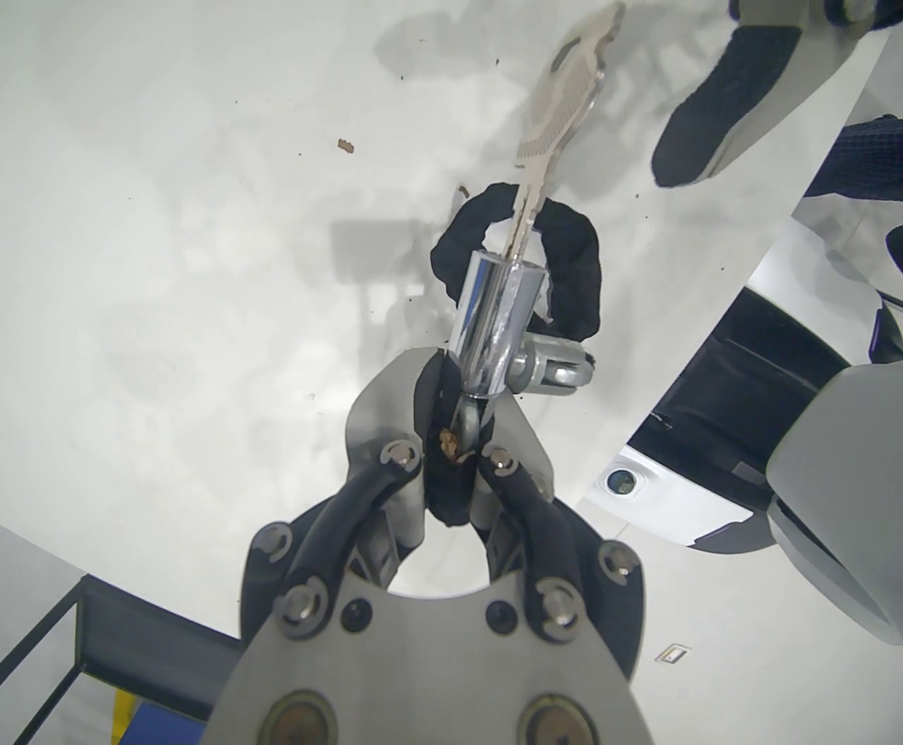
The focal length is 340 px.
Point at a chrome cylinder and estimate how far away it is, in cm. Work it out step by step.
Pixel: (499, 293)
Edge pixels: (473, 396), (509, 262)
Span in the image = √((509 − 473)² + (396 − 262)²) = 139 px
True span ≈ 3.5 cm
Distance = focal length × true span / span in the image = 340 × 3.5 / 139 = 8.6 cm
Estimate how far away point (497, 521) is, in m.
0.082
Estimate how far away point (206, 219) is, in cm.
22.6
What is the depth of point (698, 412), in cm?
56.4
